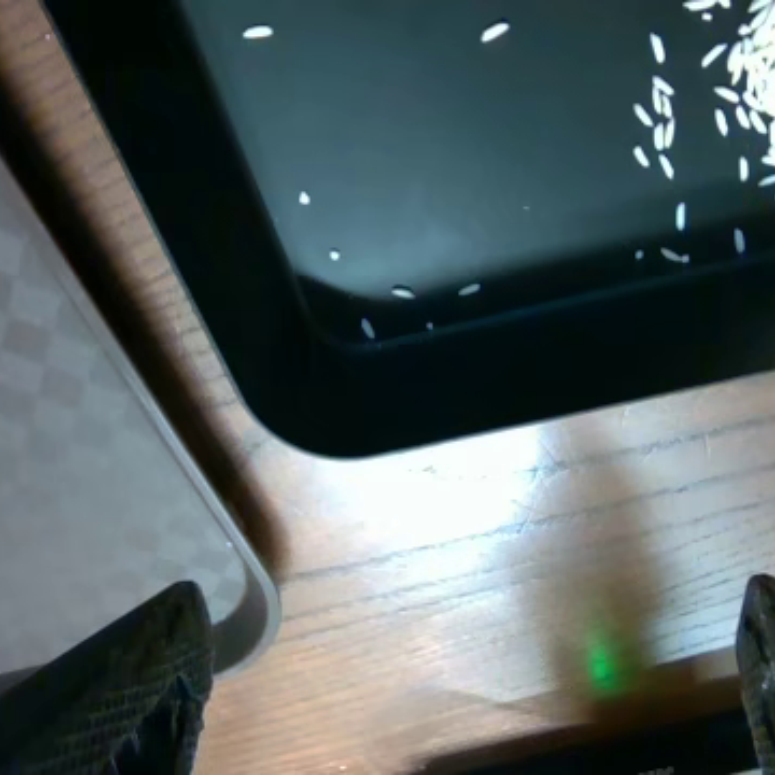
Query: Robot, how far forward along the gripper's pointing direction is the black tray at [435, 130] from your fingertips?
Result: 11.2 cm
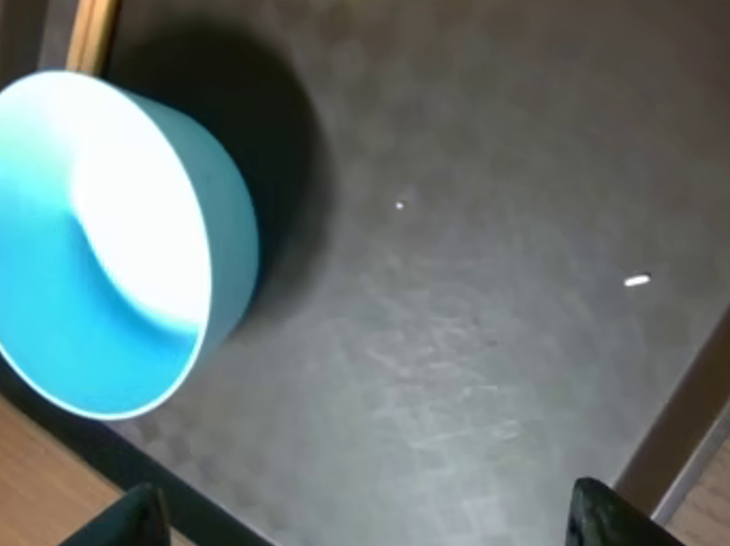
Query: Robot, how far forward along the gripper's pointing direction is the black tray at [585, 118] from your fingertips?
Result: 13.1 cm
